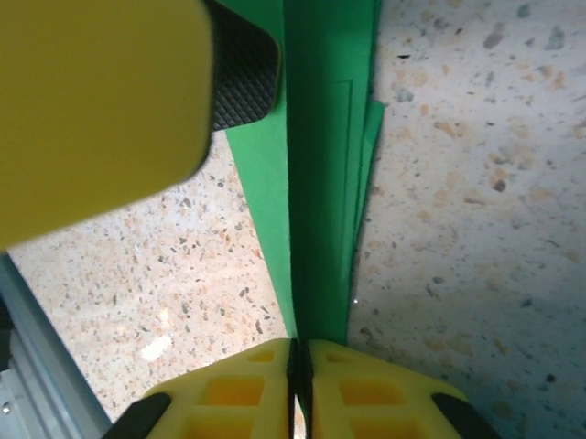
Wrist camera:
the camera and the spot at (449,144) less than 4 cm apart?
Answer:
No.
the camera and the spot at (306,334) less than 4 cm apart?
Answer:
No.
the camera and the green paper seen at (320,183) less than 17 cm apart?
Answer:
Yes.
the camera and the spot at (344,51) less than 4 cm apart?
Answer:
No.
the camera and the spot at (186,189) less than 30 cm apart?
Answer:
Yes.
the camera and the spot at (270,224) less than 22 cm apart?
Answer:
Yes.
